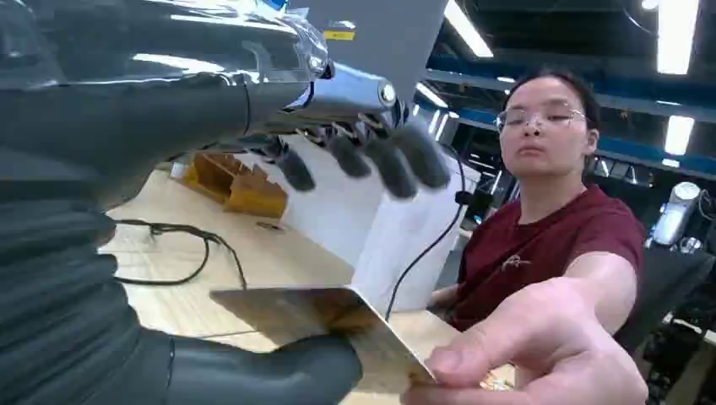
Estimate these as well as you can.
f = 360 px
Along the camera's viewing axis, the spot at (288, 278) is 51.9 cm out.
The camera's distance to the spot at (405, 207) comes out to 50.2 cm.
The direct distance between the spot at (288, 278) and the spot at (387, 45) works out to 33.5 cm.
